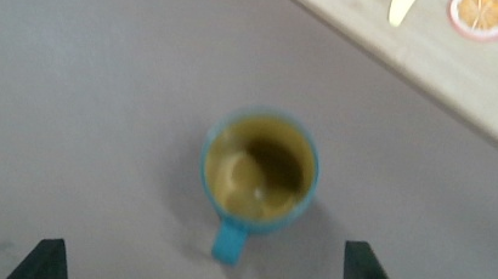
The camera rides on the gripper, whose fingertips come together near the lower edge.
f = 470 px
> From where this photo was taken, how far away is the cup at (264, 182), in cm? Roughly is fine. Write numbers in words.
Thirty-five centimetres
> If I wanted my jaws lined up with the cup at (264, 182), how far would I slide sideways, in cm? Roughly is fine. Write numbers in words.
Right by three centimetres
